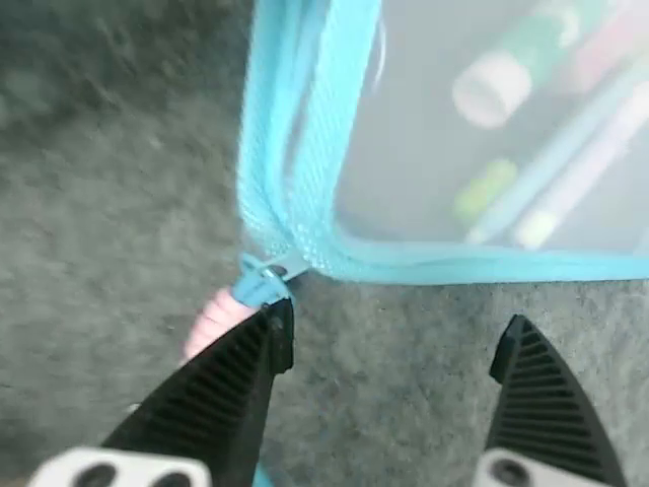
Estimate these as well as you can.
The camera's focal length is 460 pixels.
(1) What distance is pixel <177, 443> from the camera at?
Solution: ~0.081 meters
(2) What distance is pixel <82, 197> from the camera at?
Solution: ~0.152 meters
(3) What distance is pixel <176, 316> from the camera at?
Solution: ~0.162 meters
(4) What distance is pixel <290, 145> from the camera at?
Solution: ~0.168 meters
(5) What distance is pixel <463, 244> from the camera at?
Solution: ~0.193 meters
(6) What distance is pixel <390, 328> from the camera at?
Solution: ~0.185 meters
